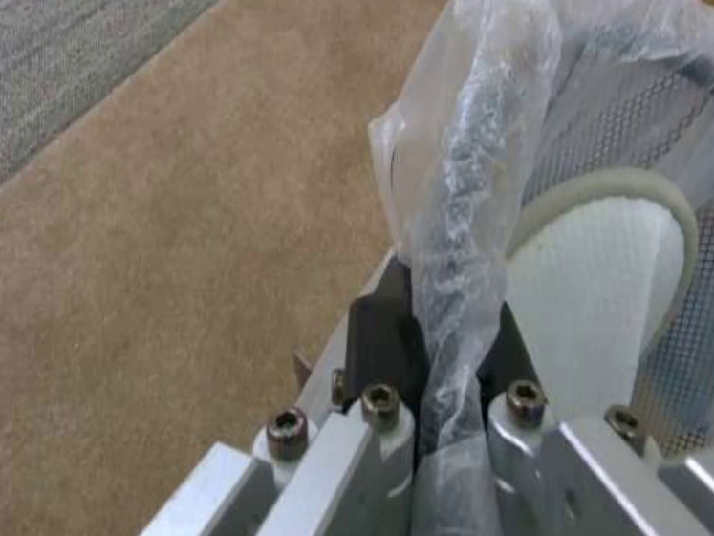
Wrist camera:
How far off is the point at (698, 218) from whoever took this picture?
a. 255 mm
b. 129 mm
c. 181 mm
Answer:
c
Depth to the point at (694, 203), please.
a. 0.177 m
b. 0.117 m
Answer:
a
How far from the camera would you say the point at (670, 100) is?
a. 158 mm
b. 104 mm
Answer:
a
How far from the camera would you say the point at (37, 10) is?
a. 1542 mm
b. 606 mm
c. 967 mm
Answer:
b
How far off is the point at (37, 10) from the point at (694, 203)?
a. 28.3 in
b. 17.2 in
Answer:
a
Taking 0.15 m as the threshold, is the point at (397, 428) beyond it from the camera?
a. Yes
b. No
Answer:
b
